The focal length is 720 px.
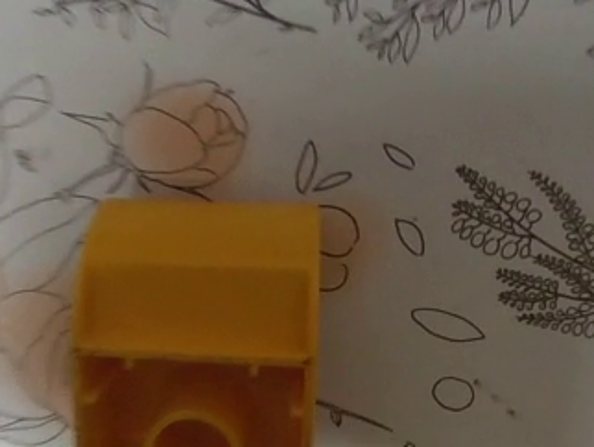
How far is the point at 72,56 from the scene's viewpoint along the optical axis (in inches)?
4.14

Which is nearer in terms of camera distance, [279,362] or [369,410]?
[279,362]

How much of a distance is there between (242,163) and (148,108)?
16 mm

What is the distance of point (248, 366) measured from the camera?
0.311ft

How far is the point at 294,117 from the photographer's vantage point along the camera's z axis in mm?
107

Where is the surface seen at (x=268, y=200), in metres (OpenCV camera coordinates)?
(-0.005, -0.003, 0.109)

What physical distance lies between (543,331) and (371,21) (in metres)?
0.053

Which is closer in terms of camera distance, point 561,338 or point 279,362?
point 279,362

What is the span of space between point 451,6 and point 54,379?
84mm

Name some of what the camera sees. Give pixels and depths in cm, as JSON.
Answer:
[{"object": "upturned orange lego", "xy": [198, 412], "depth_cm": 9.3}]

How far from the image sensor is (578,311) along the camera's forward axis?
0.369 ft

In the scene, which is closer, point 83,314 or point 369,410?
point 83,314

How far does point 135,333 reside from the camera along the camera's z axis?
0.091m

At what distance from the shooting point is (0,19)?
10.4 centimetres

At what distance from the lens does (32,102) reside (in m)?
0.106

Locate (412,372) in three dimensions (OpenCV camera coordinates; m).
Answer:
(0.018, 0.023, 0.114)

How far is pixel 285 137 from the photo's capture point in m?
0.108
